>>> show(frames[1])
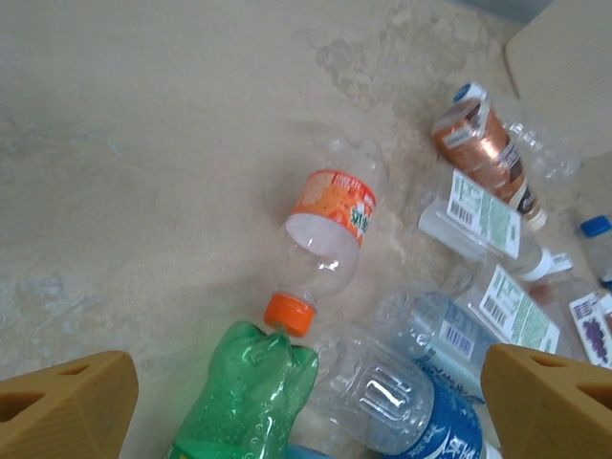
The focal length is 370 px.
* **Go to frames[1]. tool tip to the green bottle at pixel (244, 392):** 12.2 centimetres
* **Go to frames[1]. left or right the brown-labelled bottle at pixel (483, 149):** right
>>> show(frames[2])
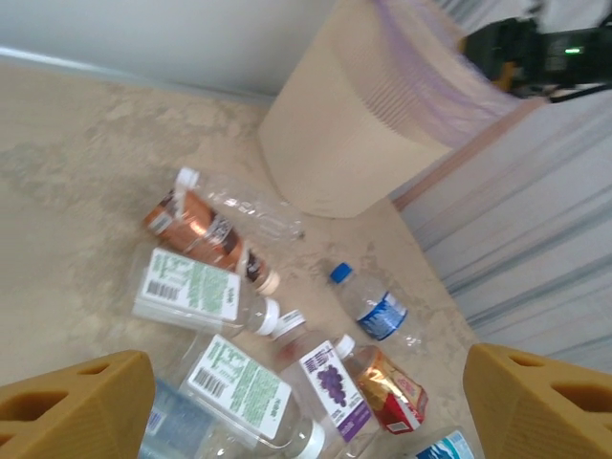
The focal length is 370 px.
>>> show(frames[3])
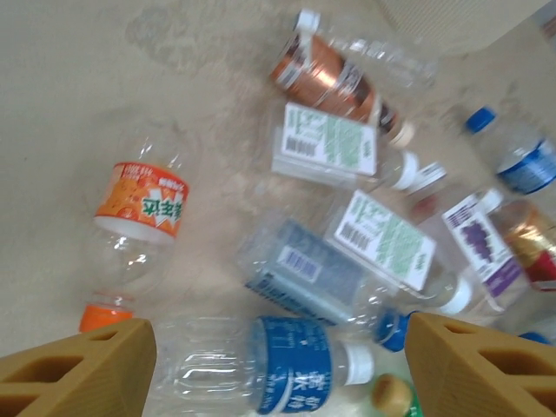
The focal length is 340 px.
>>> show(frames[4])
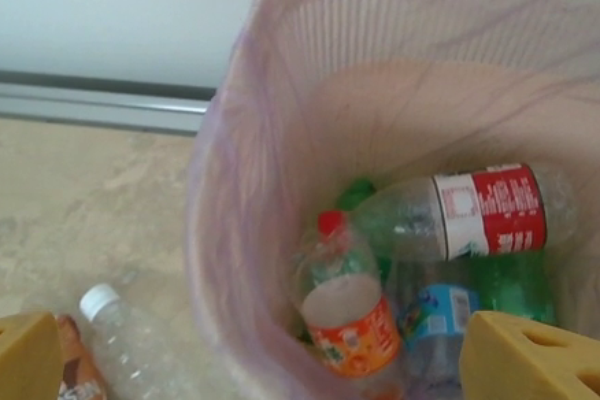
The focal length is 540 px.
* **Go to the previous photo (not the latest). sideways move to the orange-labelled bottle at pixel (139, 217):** 9.0 centimetres to the left
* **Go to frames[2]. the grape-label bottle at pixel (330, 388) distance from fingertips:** 32.7 centimetres
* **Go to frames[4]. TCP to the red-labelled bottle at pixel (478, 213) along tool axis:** 24.2 centimetres
